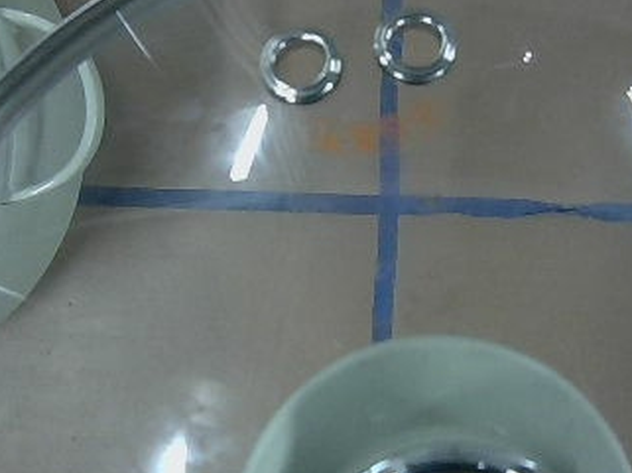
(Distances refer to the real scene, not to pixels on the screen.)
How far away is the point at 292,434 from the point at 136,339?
32.5 cm

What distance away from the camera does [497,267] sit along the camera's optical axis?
1.511 feet

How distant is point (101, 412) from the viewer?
47.7 centimetres

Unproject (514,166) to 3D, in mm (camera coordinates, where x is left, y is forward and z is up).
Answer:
(-100, 450, 35)

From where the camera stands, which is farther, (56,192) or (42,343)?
(42,343)

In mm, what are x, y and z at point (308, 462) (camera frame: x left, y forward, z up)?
(1, 157, -38)

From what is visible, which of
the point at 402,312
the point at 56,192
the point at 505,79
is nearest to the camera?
the point at 56,192

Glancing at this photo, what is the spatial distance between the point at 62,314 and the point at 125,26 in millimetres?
300

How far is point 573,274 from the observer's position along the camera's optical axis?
45.9cm

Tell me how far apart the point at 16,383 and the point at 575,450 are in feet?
1.254

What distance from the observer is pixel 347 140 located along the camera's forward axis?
0.452 metres

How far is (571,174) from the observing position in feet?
1.475

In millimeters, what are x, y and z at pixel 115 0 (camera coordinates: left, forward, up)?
(43, 195, 50)

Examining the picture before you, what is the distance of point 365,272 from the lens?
18.26 inches

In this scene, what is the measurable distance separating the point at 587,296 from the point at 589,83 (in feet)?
0.372

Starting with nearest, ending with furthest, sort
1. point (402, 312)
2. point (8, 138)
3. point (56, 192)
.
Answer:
point (8, 138) < point (56, 192) < point (402, 312)

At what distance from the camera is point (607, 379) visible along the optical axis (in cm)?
46.5

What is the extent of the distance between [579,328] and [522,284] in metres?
0.037

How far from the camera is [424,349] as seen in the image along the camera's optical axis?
0.522 feet

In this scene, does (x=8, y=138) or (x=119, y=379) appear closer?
(x=8, y=138)

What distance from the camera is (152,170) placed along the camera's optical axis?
0.460 meters

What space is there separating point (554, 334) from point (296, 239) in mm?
141
